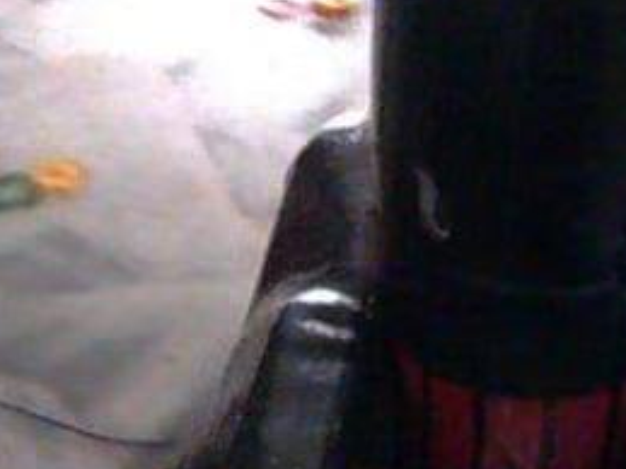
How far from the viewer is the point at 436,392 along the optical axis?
0.234 ft

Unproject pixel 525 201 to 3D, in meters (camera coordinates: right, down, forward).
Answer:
(0.014, -0.002, 0.061)

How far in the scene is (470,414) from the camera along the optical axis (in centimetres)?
7.1

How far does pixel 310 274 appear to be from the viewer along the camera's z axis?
80mm

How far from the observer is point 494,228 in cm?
6.3

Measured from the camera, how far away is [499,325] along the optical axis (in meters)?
0.067

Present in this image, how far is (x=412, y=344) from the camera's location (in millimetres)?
71

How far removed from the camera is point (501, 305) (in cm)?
6.6

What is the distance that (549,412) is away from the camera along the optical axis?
0.069 m

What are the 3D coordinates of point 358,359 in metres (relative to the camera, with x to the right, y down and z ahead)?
(0.003, 0.009, 0.069)

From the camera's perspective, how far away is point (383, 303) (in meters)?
0.073

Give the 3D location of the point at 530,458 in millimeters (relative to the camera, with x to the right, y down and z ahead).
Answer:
(16, 17, 72)

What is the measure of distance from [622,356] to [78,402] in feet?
3.577
